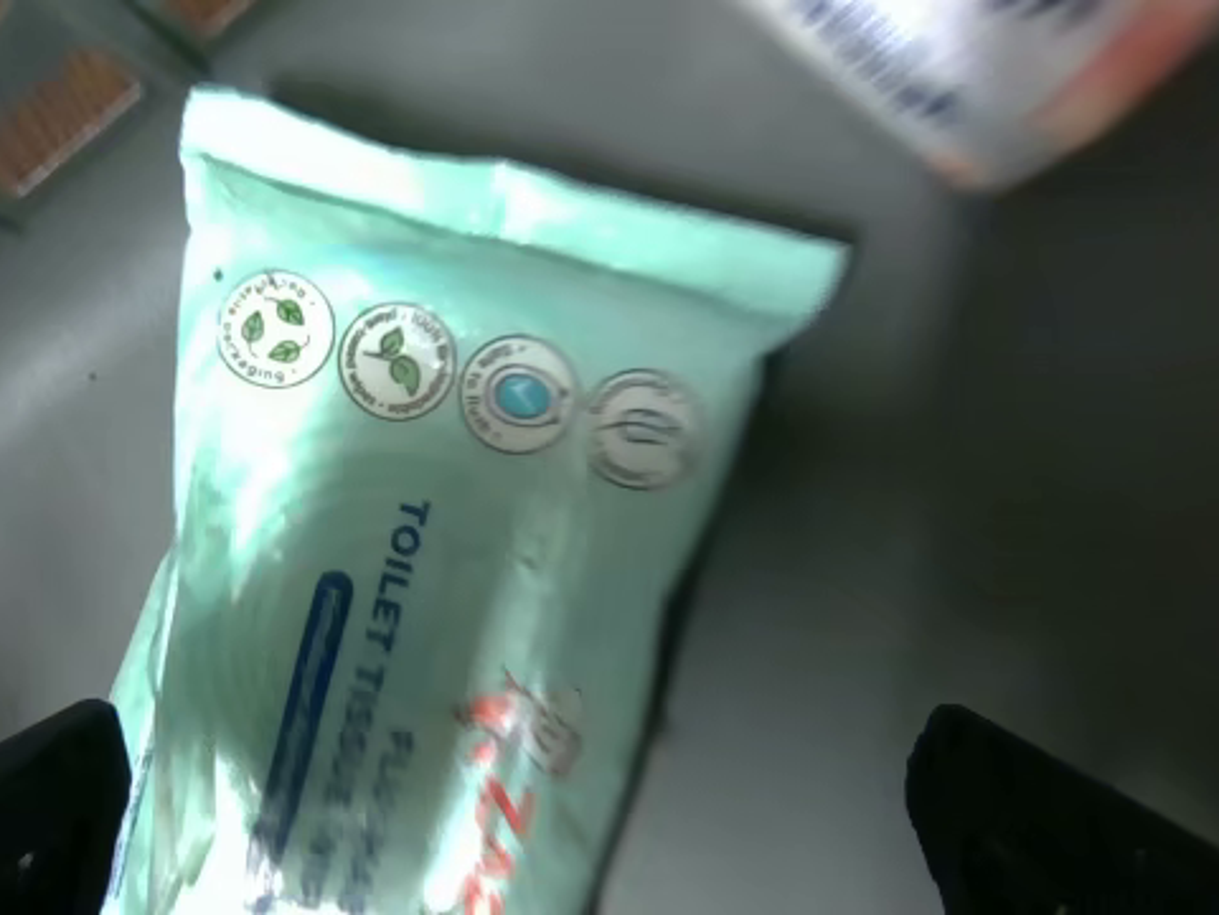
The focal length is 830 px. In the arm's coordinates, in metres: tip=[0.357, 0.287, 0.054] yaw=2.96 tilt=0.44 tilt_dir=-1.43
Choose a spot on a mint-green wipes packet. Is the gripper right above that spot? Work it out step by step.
Mint-green wipes packet: pixel (481, 331)
Where the gripper would land: (516, 718)
Gap right in the image: about -0.006 m
Gap up in the image: about 0.050 m
Image right, in the arm's axes = (cos(yaw), sin(yaw)) = (cos(2.96), sin(2.96)) = (-0.984, 0.181)
Image up, in the arm's axes = (-sin(yaw), cos(yaw)) = (-0.181, -0.984)
Move = gap right * image right + gap up * image up = -0.006 * (-0.984, 0.181) + 0.050 * (-0.181, -0.984) = (-0.003, -0.050) m
Goal = tip + move = (0.357, 0.287) + (-0.003, -0.050) = (0.354, 0.237) m
Length of the move = sqrt((-0.003)^2 + (-0.050)^2) = 0.050 m
Lined up (within 0.02 m)? 0.050 >= 0.02, so no
